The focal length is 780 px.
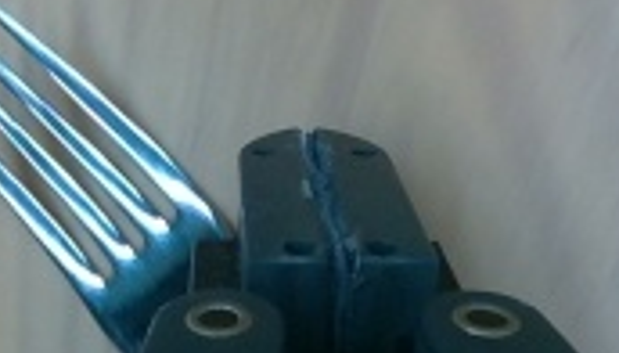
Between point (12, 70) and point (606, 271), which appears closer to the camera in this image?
point (606, 271)

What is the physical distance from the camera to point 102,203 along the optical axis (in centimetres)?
11.4

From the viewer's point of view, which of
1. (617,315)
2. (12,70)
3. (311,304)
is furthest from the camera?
(12,70)

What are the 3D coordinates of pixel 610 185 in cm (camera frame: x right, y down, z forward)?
(3.9, 0.1, 10.5)

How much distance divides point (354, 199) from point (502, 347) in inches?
0.97

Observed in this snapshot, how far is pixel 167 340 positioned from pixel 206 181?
4.6 cm

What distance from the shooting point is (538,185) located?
0.107 meters

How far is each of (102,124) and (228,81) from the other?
0.021 metres

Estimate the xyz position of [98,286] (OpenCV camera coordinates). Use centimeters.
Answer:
(-3.1, 1.6, 11.2)

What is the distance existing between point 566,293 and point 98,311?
0.065 meters

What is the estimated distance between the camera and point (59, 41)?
126mm

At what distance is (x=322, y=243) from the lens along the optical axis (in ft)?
0.260

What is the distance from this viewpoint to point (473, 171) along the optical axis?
10.9 cm

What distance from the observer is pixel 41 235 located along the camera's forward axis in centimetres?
12.2

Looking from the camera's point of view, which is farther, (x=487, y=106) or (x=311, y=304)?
(x=487, y=106)

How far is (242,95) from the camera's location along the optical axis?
118 mm

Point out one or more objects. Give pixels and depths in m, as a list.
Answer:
- metal fork (70, 189): 0.120 m

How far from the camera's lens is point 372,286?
0.246 feet
